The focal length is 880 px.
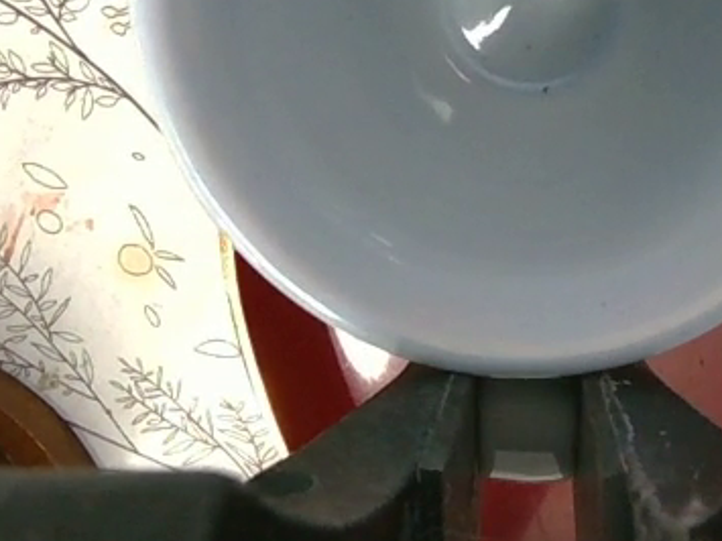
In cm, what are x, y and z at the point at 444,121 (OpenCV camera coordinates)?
(1.1, -2.0, 11.8)

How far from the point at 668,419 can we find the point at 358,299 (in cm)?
3.8

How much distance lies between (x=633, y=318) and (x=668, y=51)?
0.124 ft

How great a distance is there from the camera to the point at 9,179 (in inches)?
8.98

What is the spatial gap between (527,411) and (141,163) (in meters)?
0.14

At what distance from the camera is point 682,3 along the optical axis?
0.11 m

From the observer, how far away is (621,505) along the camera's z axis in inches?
2.44

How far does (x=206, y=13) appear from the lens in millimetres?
101

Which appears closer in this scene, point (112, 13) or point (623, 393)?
point (623, 393)

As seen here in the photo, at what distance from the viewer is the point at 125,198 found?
0.730ft

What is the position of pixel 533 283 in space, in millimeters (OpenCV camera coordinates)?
(21, 2, 106)

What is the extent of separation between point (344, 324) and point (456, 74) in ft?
0.13

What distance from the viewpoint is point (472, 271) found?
0.353 feet

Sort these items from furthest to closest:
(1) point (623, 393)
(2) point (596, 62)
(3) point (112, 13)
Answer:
1. (3) point (112, 13)
2. (2) point (596, 62)
3. (1) point (623, 393)

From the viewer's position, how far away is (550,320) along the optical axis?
10.3 centimetres

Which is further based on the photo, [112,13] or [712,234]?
[112,13]

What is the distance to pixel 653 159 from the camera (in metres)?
0.11

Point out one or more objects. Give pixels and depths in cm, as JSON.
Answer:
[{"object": "pale blue-white cup", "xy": [527, 13], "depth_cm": 11.9}]
